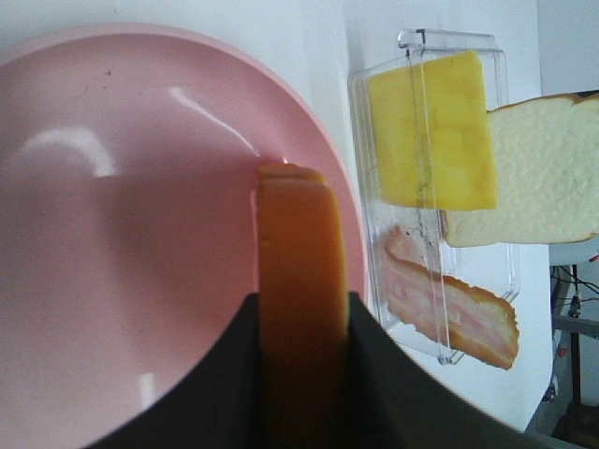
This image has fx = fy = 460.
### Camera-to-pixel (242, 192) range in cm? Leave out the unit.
21.5

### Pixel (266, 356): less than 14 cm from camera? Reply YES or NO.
YES.

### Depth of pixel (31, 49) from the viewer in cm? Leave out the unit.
12.7

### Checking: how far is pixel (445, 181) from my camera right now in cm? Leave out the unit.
25.4

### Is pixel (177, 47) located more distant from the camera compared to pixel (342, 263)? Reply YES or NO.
YES.

